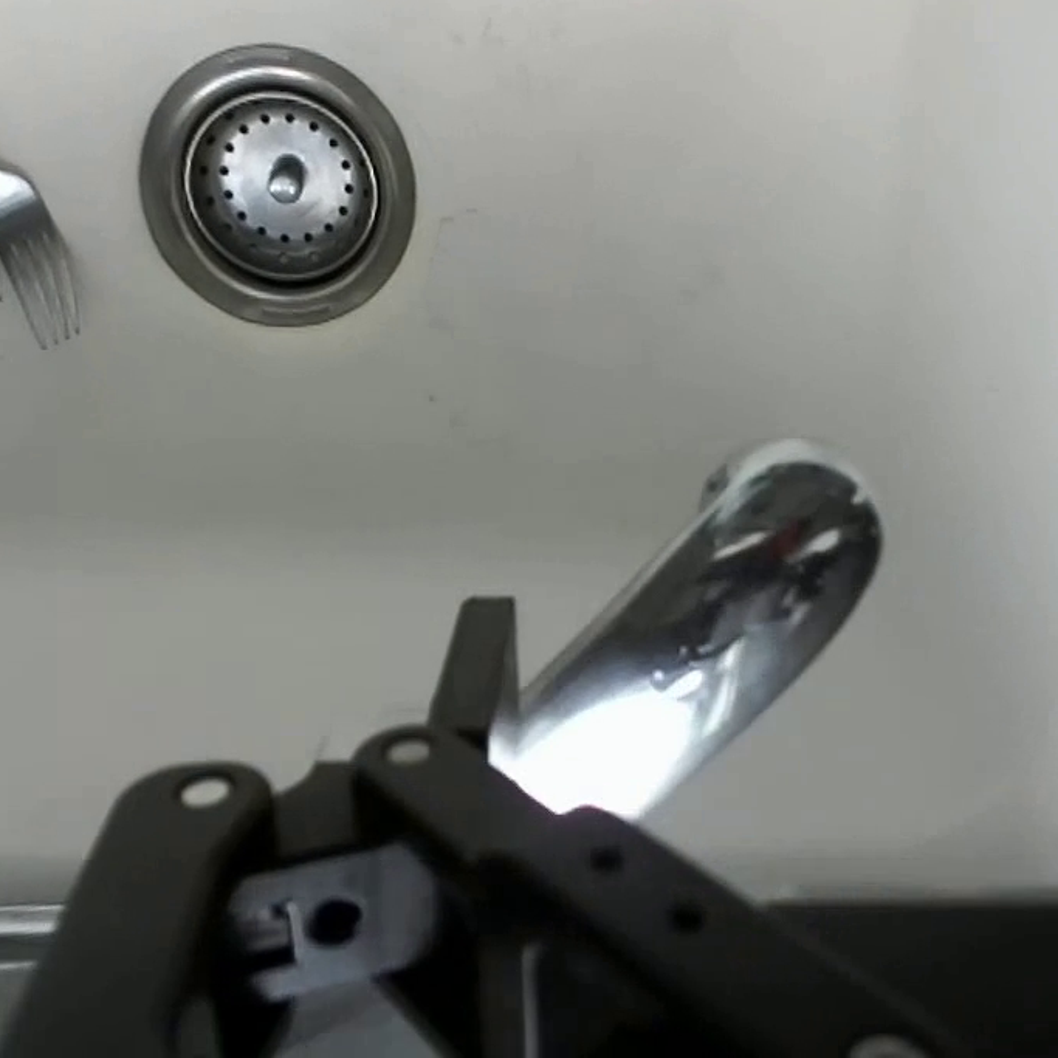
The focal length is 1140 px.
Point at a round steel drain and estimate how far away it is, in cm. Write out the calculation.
Position in the image: (274, 157)
Endpoints: (277, 47), (277, 324)
Apparent span = 324 − 47 = 277 px
Real span ≈ 11.4 cm
Distance from the camera = focal length × real span ÷ apparent span = 1140 × 11.4 ÷ 277 = 46.9 cm
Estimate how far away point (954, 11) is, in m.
0.45
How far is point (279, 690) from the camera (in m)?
0.53
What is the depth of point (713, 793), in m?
0.39
